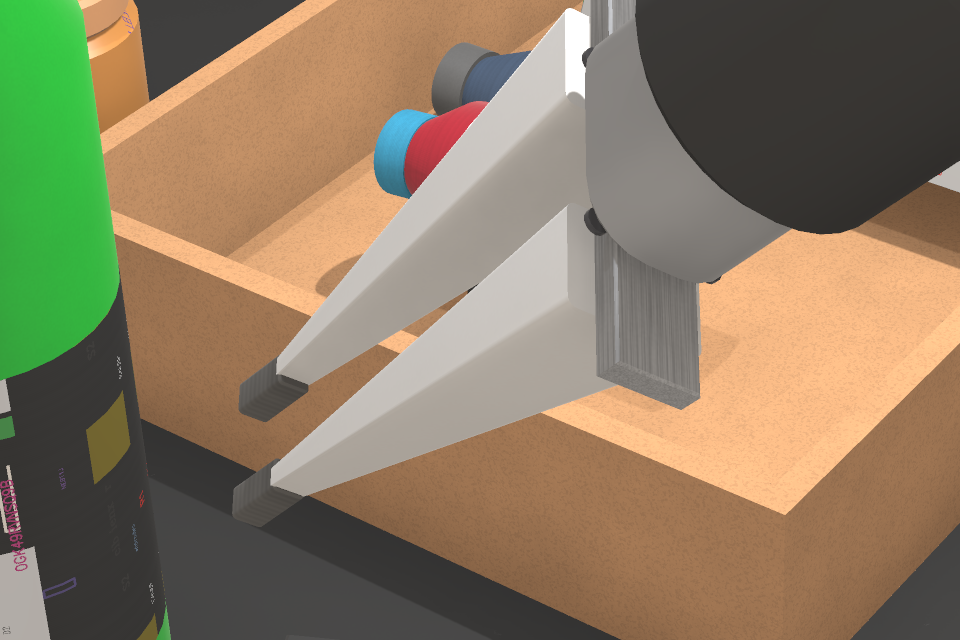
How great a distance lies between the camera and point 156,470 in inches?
37.85

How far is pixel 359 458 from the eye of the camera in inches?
22.05

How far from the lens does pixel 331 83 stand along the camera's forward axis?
3.522 ft

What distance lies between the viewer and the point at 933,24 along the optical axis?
1.427 ft

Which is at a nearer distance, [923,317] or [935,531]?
[935,531]

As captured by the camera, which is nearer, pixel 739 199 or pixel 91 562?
pixel 739 199

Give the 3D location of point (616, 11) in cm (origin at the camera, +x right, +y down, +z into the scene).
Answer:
(2.4, -5.5, 52.2)

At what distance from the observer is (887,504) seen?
86.9 cm

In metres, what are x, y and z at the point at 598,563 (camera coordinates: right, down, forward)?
(0.035, 0.073, 0.873)

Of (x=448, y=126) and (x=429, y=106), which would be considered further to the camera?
(x=429, y=106)

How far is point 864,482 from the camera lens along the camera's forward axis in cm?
84.9

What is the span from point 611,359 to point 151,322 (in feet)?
1.60

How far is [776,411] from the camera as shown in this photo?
0.97 meters

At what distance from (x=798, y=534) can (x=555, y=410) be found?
8.2cm

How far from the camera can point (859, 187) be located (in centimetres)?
46.6

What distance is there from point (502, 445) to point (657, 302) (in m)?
0.38

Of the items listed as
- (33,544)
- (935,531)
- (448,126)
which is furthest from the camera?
(448,126)

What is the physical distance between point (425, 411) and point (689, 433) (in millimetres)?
432

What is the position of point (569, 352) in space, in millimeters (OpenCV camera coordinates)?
(16, 6, 507)

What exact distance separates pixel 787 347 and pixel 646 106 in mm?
518

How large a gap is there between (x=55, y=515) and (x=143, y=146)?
9.77 inches

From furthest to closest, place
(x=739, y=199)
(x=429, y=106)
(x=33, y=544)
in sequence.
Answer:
(x=429, y=106) → (x=33, y=544) → (x=739, y=199)

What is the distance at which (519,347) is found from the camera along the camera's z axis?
507mm
